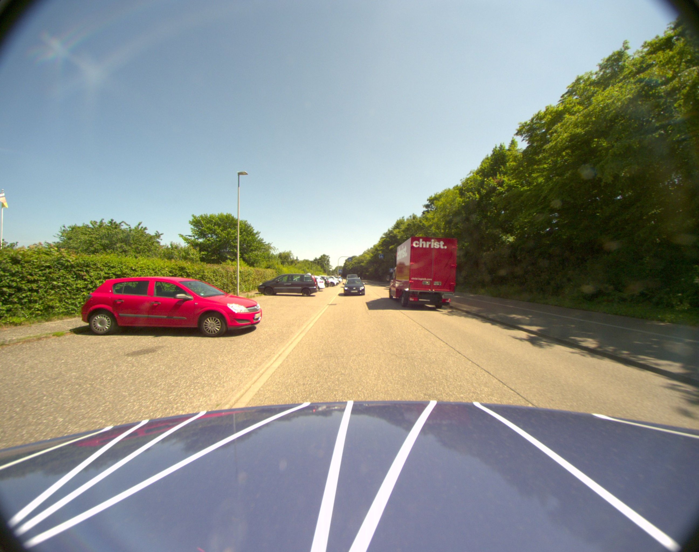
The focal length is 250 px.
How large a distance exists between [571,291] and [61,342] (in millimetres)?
17841

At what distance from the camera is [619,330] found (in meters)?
7.66

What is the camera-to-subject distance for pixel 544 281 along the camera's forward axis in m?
14.0

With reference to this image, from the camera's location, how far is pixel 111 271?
8558 millimetres

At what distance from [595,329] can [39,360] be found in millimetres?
13996

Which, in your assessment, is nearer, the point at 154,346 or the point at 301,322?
the point at 154,346

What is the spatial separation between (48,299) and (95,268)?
4.99 feet

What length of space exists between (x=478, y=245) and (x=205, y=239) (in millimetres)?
30969

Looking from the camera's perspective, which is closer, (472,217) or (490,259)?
(490,259)

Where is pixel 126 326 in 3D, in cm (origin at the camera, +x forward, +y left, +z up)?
(589, 538, -114)

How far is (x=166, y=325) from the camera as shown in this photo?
5.90 m

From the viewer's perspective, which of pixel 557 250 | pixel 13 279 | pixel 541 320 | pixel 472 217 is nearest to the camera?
pixel 13 279

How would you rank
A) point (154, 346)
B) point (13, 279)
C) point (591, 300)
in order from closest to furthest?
point (154, 346), point (13, 279), point (591, 300)

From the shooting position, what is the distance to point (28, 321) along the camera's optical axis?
6430mm

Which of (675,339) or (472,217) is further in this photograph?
(472,217)

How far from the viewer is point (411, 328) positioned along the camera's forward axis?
8.22 m

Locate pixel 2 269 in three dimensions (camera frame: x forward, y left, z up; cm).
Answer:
(587, 834, 23)

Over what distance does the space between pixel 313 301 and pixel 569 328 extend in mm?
12848

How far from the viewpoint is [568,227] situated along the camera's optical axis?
470 inches

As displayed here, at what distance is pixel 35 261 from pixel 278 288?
12.4 metres

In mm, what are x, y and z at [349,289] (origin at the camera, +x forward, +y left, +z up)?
(19835, 116, -886)

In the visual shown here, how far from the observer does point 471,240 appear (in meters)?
19.5

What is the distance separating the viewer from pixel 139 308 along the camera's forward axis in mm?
5882
